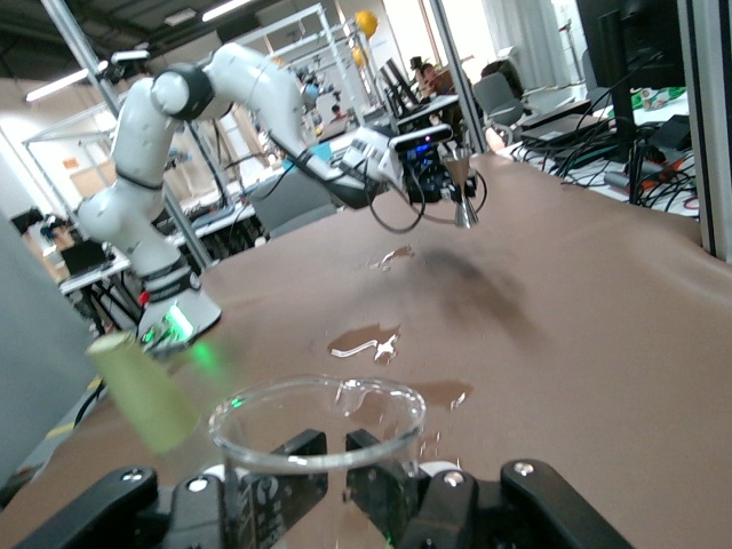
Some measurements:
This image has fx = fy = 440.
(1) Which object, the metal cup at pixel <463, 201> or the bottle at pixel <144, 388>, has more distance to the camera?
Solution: It would be the metal cup.
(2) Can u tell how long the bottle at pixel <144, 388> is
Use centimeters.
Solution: Estimated 16.0 centimetres.
